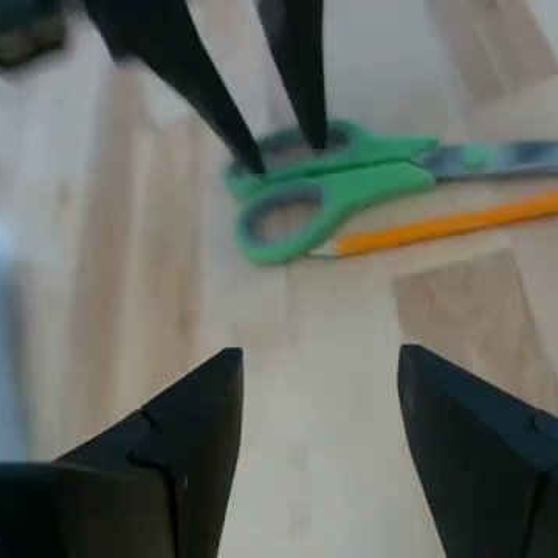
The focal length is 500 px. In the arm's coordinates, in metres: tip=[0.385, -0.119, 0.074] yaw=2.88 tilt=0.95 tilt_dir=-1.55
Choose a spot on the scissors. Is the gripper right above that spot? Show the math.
Scissors: pixel (320, 171)
Where the gripper would land: (394, 453)
Gap right in the image ≈ -0.016 m
Gap up in the image ≈ 0.126 m
Image right, in the arm's axes = (cos(yaw), sin(yaw)) = (cos(2.88), sin(2.88)) = (-0.966, 0.259)
Image up, in the arm's axes = (-sin(yaw), cos(yaw)) = (-0.259, -0.966)
Move = gap right × image right + gap up × image up = -0.016 × (-0.966, 0.259) + 0.126 × (-0.259, -0.966) = (-0.017, -0.126) m
Target = tip + move = (0.385, -0.119) + (-0.017, -0.126) = (0.368, -0.245) m
Length of the move = √((-0.017)² + (-0.126)²) = 0.127 m
Lined up (within 0.02 m)? 0.127 ≥ 0.02, so no
